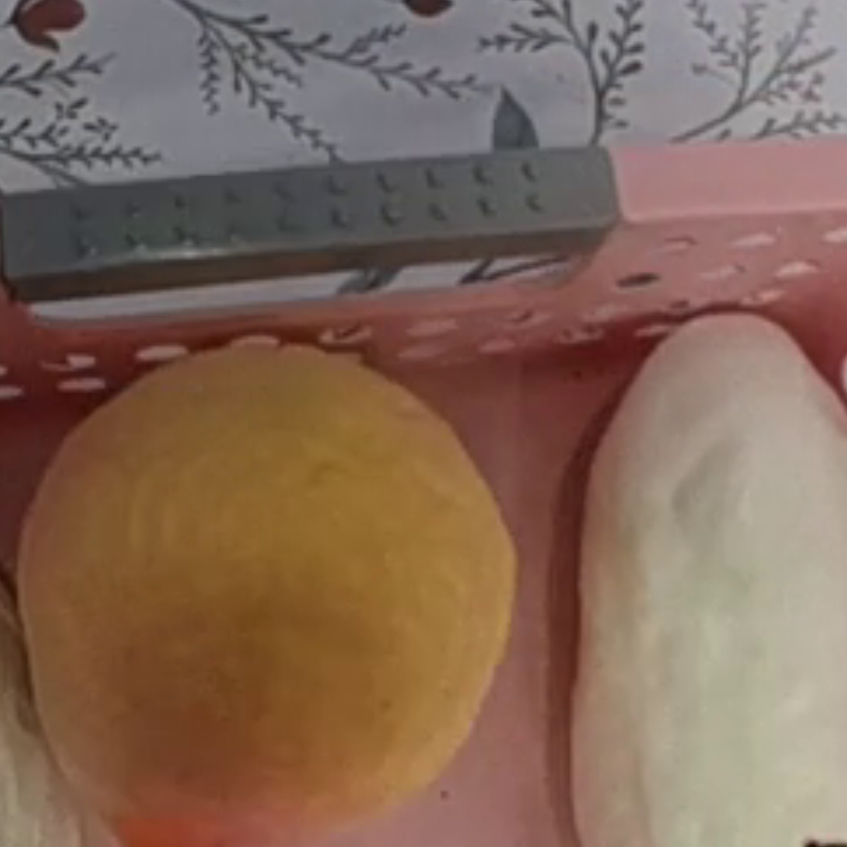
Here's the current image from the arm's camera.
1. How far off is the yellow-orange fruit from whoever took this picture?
It's roughly 0.151 metres from the lens.
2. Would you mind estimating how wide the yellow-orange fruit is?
Around 0.070 metres, I'd say.
